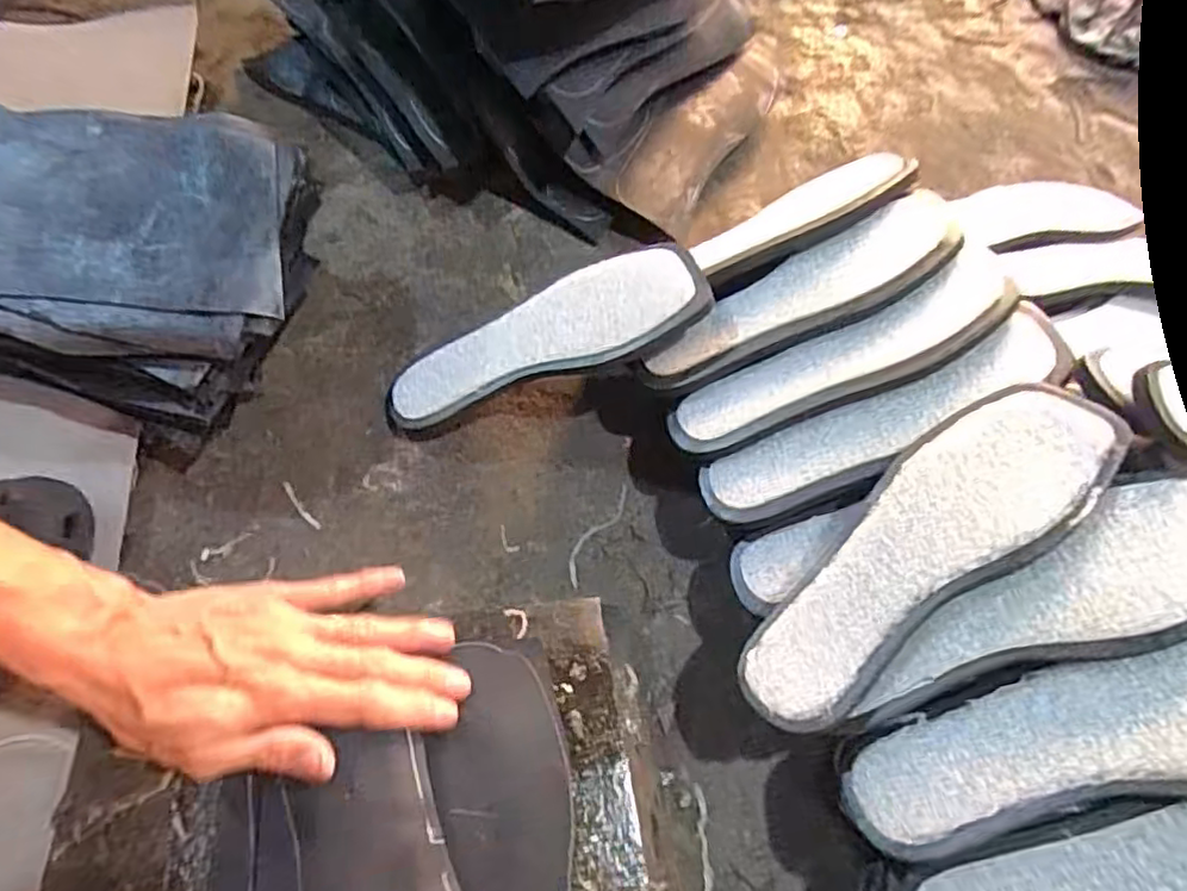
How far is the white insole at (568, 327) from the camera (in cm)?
53.4
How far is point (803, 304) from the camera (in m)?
0.50
